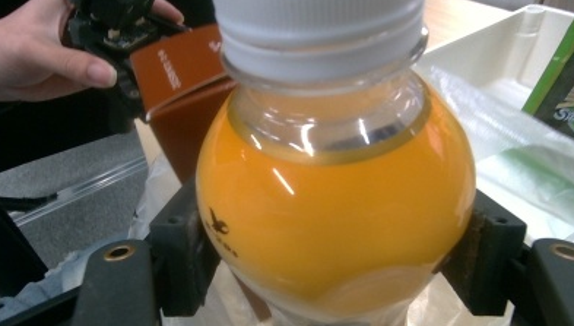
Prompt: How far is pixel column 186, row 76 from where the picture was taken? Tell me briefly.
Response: Estimated at 11.1 cm.

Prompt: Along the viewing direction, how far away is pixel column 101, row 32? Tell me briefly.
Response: It's 23.0 cm away.

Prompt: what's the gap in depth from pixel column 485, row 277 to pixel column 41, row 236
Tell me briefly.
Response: Just about 111.5 cm.

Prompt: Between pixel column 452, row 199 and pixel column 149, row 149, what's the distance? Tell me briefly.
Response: Just about 39.7 cm.

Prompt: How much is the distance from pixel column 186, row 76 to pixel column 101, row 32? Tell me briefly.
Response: My estimate is 16.7 cm.

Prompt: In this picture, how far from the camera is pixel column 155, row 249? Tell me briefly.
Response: Around 7.0 cm.

